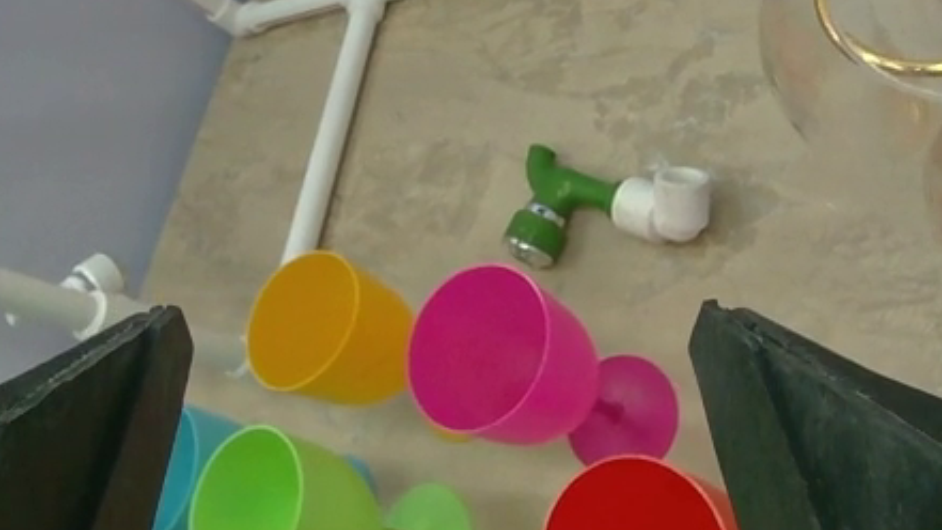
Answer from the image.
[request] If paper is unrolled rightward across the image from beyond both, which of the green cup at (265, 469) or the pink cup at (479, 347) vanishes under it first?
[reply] The green cup
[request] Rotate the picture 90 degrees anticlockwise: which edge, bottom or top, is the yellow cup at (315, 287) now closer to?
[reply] Bottom
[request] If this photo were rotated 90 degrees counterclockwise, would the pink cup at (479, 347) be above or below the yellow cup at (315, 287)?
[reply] Above
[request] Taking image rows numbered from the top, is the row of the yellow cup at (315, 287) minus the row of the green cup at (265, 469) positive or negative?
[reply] Negative
